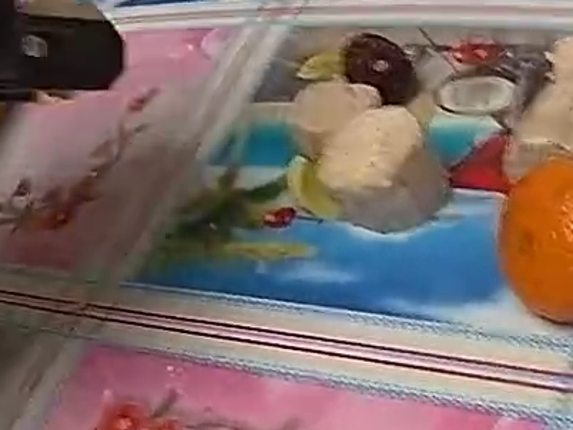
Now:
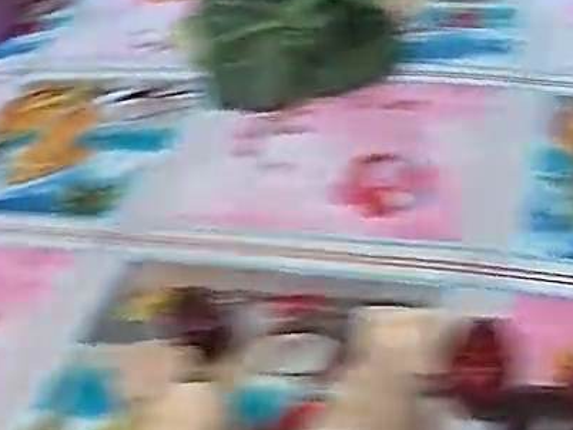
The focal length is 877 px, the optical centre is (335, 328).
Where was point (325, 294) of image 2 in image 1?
[505, 42]
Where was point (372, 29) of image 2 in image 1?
out of view
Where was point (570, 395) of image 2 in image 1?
out of view
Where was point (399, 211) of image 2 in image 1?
out of view
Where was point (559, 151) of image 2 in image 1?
out of view
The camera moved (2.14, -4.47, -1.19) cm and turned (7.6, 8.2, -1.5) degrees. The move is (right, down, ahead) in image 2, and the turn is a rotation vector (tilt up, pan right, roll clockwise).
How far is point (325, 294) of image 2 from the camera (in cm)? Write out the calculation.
In image 1: (505, 42)
Lens distortion: too large to triangulate
Depth ≈ 30.7 cm
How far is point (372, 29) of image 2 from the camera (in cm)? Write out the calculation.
In image 1: out of view, so can't triangulate
Depth ≈ 44.3 cm
